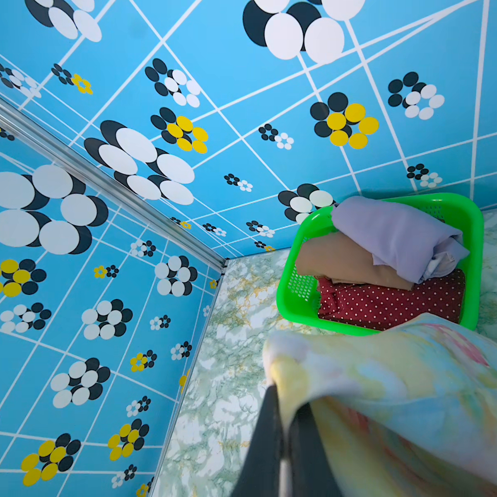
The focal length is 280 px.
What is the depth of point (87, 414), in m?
0.678
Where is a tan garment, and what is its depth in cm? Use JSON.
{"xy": [333, 257], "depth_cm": 56.0}
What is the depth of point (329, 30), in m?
0.375
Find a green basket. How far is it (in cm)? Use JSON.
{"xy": [452, 208], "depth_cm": 49.1}
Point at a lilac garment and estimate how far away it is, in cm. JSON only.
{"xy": [410, 242], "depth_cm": 43.9}
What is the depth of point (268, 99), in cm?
47.5
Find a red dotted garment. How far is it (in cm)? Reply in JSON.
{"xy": [369, 306], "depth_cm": 49.7}
